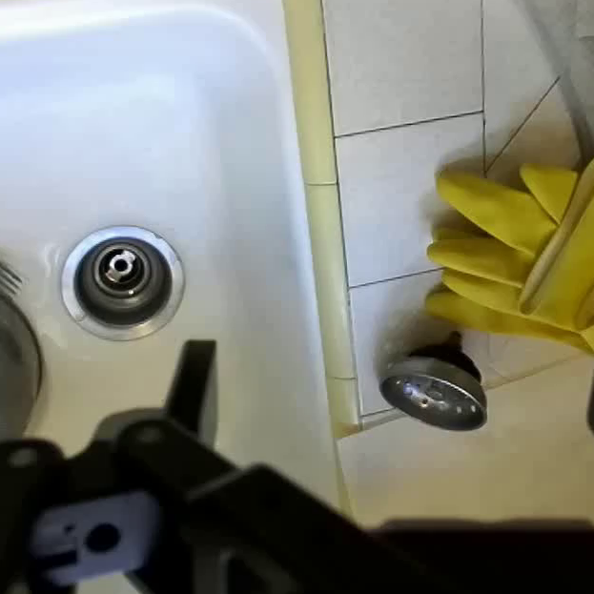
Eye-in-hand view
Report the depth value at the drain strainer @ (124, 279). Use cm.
65.4
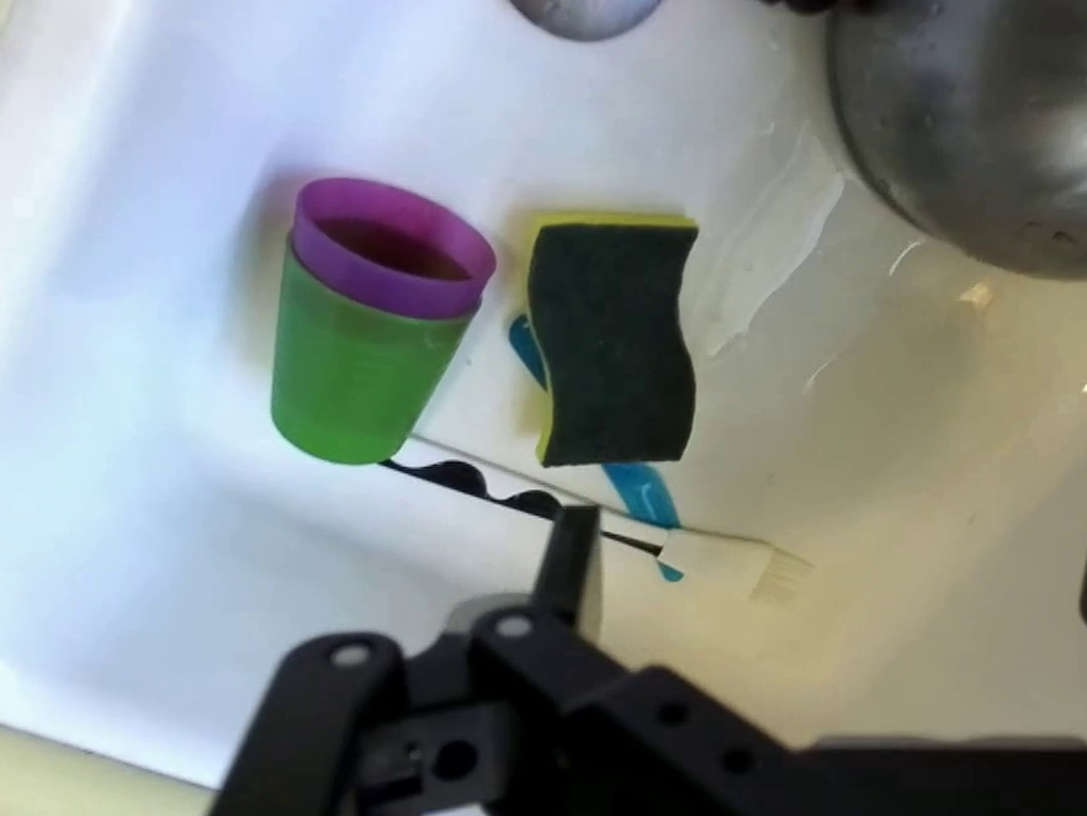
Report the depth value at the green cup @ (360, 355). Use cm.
34.3
